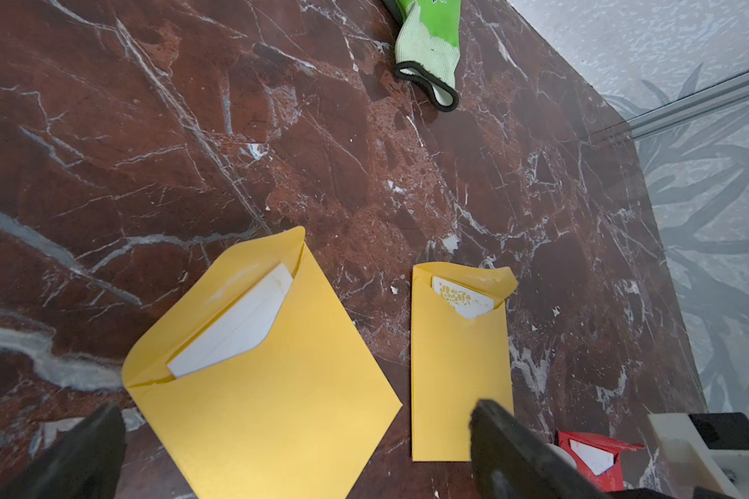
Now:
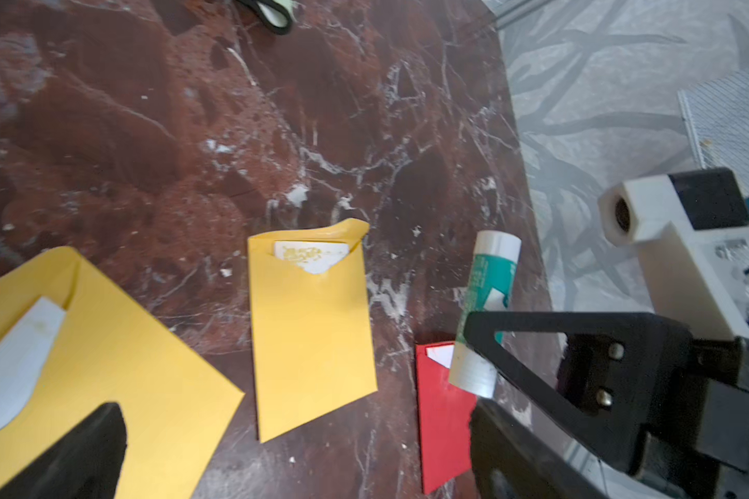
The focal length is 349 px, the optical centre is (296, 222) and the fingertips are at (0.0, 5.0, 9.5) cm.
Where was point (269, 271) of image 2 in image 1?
[427, 300]
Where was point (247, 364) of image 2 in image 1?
[405, 378]
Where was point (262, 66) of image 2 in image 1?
[428, 133]
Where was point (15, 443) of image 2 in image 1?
[255, 366]
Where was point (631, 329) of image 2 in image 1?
out of view
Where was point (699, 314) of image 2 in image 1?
out of view
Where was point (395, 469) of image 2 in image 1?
out of view
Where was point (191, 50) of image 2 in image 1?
[382, 113]
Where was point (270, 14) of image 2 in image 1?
[439, 95]
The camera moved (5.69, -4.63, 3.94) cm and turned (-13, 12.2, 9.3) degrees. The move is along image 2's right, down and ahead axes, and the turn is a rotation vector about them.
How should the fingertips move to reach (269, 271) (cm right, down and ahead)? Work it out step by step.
Match in image 1: (427, 300)
Lens distortion: small
Without the rotation = (427, 300) rotated by (13, -12.2, -9.3) degrees = (350, 203)
Shift in x = 350 − 269 = 81 px
Pixels from centre = 350 − 296 = 54 px
Depth = (focal length × move right − pixels from centre × move ahead) / shift = (349 × 5.69 − 54 × 3.94) / 81 = (1985.81 − 212.76) / 81 = 1773.05 / 81 = 21.9 cm
Right of the camera ≈ -1.7 cm
Down from the camera ≈ 2.9 cm
From the fingertips = (right, down, depth) − fingertips = (-1.7, 2.9, 21.9) − (0.0, 5.0, 9.5) = (-1.7, -2.1, 12.4) cm
If I closed now, would that point be between the fingertips? no
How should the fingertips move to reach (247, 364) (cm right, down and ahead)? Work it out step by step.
Match in image 1: (405, 378)
Lens distortion: small
Without the rotation = (405, 378) rotated by (13, -12.2, -9.3) degrees = (338, 274)
Shift in x = 338 − 247 = 91 px
Pixels from centre = 338 − 296 = 42 px
Depth = (focal length × move right − pixels from centre × move ahead) / shift = (349 × 5.69 − 42 × 3.94) / 91 = (1985.81 − 165.48) / 91 = 1820.33 / 91 = 20.0 cm
Right of the camera ≈ -2.8 cm
Down from the camera ≈ 7.6 cm
From the fingertips = (right, down, depth) − fingertips = (-2.8, 7.6, 20.0) − (0.0, 5.0, 9.5) = (-2.8, 2.6, 10.5) cm
If I closed now, would that point be between the fingertips? no
